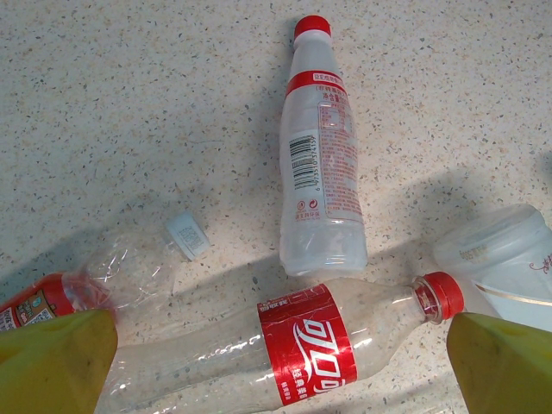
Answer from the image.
To give the small white scrap seen at (188, 235) more sideways clearance from the red-labelled bottle seen at (302, 346), which way should the small white scrap seen at (188, 235) be slid in the image, right or left?
Left

Which sideways nudge to the red-labelled bottle seen at (302, 346) is the risky one with the small white scrap seen at (188, 235) nearby, right or left from the camera's view?
Left

